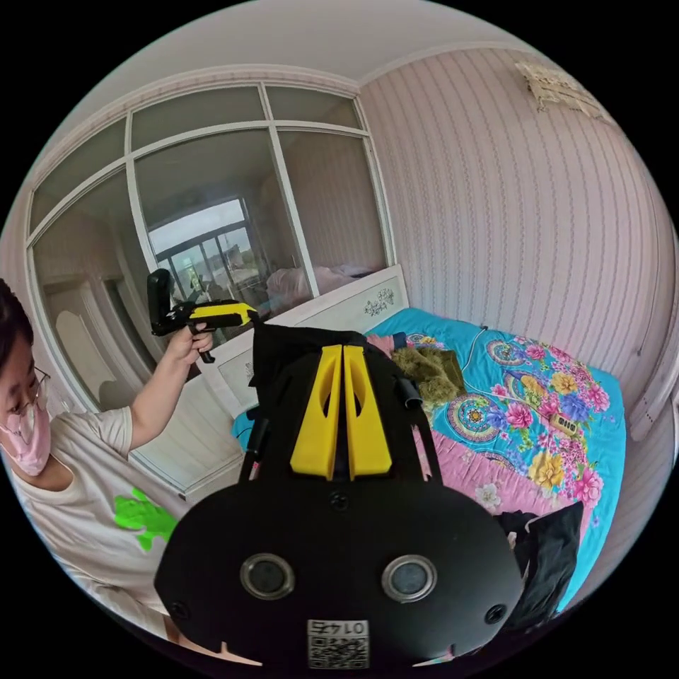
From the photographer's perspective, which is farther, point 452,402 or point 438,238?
point 438,238

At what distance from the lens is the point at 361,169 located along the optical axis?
4.570 feet

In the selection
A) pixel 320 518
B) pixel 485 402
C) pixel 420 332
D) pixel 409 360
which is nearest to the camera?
pixel 320 518

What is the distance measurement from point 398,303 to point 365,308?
0.47 meters

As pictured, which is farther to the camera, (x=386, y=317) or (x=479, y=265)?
(x=386, y=317)

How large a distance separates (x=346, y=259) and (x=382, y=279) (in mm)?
640

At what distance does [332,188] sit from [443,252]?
1326 mm

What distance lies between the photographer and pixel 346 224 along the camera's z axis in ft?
6.16

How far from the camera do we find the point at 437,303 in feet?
5.81

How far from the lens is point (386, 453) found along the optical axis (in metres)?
0.06

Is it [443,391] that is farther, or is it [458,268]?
[458,268]

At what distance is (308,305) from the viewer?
1.35 metres

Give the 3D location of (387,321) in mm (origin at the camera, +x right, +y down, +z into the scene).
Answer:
(476, -236, 1847)

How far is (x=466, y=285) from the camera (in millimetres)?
1460

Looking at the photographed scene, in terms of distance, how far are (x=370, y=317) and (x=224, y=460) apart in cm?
188.2

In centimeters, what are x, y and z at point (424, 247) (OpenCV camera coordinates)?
(78.1, -88.4, 156.8)

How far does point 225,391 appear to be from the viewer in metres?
1.16

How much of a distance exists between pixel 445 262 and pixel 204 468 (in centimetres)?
282.3

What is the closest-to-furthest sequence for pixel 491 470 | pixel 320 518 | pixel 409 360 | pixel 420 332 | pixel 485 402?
pixel 320 518 → pixel 491 470 → pixel 485 402 → pixel 409 360 → pixel 420 332

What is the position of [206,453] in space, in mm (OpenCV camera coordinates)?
(-1102, 899, 1321)

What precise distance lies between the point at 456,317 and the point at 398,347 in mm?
782

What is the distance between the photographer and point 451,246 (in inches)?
54.32

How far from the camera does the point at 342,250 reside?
6.908 ft
